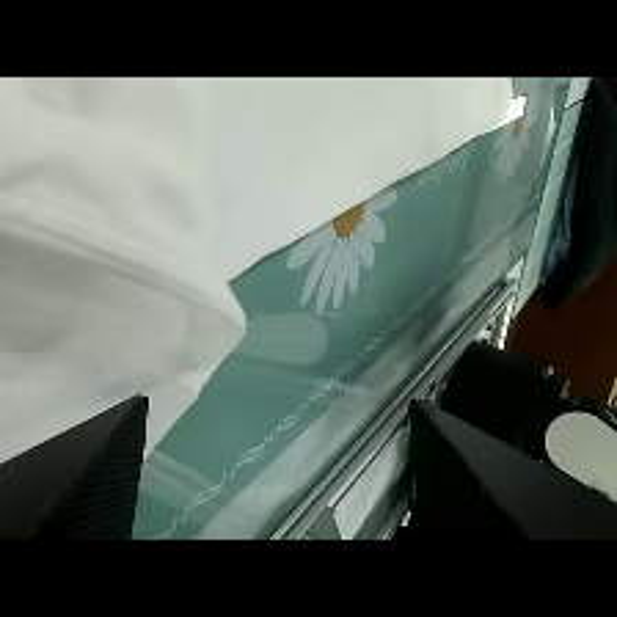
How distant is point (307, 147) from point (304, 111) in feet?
0.06

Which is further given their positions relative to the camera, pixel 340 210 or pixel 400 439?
pixel 400 439

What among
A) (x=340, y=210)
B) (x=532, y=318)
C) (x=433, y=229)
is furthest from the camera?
(x=532, y=318)

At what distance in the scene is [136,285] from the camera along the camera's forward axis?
23.4 centimetres

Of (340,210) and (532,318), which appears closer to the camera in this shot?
(340,210)

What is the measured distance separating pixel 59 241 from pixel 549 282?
0.89 meters

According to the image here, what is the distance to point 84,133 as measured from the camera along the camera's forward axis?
0.648ft

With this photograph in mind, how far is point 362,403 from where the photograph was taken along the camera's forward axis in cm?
46.0

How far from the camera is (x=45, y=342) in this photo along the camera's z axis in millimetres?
207

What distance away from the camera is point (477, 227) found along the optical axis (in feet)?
1.91

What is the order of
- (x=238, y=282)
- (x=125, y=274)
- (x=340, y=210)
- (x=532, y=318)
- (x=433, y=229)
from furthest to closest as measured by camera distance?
(x=532, y=318)
(x=433, y=229)
(x=340, y=210)
(x=238, y=282)
(x=125, y=274)

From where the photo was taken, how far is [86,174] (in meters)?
0.20

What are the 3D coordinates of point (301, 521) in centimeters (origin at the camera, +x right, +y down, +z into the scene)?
(0.9, 12.6, 41.1)

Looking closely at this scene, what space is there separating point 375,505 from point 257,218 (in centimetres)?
31.7

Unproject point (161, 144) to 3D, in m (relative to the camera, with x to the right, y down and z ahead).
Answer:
(-0.043, -0.060, 0.226)

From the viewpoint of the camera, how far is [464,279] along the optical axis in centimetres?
59.2

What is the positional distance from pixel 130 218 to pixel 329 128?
5.21 inches

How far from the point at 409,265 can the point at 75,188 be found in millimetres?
300

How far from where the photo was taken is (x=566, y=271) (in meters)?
0.94

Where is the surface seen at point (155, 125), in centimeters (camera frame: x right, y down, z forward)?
(-4.4, -6.5, 22.1)

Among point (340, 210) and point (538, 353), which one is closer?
point (340, 210)

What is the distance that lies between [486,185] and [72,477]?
53.5 cm

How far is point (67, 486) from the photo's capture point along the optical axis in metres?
0.09
